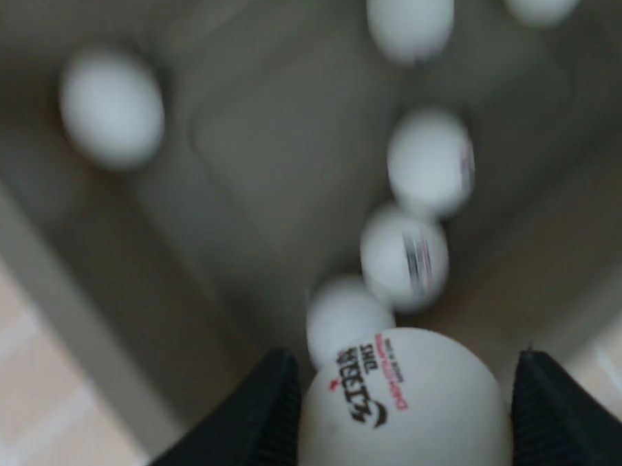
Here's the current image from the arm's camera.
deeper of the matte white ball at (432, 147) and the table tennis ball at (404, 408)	the matte white ball
